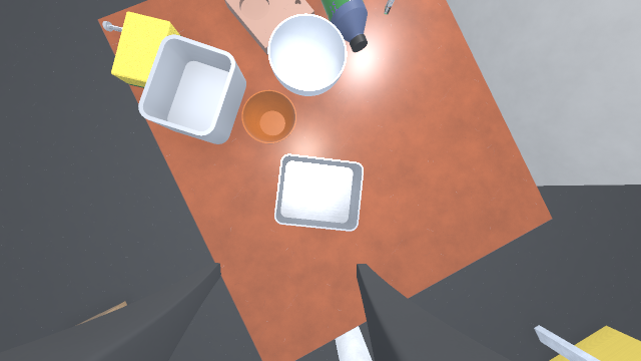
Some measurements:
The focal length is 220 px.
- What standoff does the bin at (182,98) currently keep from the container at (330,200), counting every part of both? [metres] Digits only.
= 0.116
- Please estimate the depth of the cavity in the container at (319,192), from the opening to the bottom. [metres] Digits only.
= 0.068
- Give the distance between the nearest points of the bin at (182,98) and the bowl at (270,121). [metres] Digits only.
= 0.024
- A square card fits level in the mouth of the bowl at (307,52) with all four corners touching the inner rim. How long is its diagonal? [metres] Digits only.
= 0.124
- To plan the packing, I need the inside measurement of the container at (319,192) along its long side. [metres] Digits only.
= 0.129
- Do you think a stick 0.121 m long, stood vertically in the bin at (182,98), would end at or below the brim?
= No.
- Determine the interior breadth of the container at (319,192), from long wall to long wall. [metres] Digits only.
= 0.106
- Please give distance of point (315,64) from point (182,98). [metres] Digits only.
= 0.255
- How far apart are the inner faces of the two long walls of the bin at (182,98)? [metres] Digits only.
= 0.106
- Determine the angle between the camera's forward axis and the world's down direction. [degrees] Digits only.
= 5
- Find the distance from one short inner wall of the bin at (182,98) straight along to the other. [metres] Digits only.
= 0.129
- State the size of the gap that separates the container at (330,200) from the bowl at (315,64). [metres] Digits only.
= 0.107
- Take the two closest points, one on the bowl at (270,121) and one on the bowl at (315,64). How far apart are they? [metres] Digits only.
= 0.011
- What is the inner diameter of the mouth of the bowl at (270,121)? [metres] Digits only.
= 0.088
